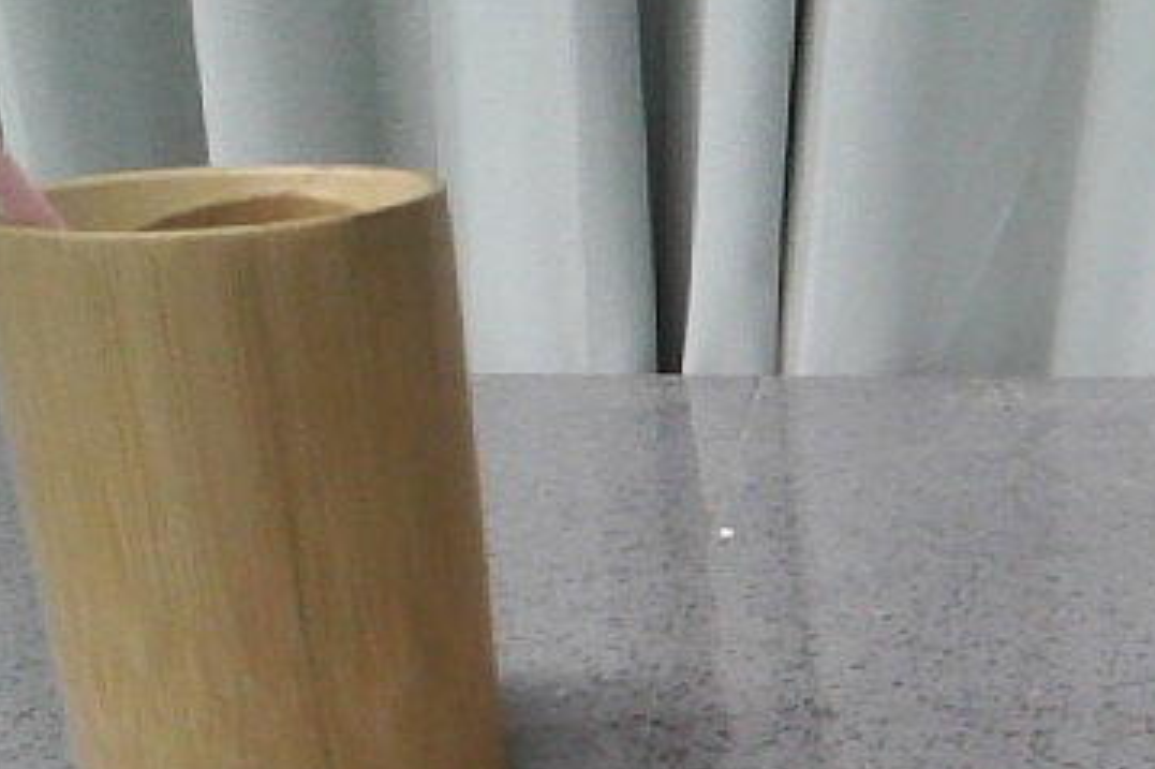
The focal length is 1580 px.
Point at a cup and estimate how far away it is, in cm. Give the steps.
Location: (226, 358)
Edge pixels: (39, 583), (477, 510)
Span in pixels = sqrt((477 - 39)**2 + (583 - 510)**2) = 444 px
Physical span ~ 7.5 cm
Depth = focal length * physical span / span in pixels = 1580 * 7.5 / 444 = 26.7 cm
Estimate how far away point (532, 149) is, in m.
0.652
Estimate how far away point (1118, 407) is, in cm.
62.0
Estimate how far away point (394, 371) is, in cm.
26.5
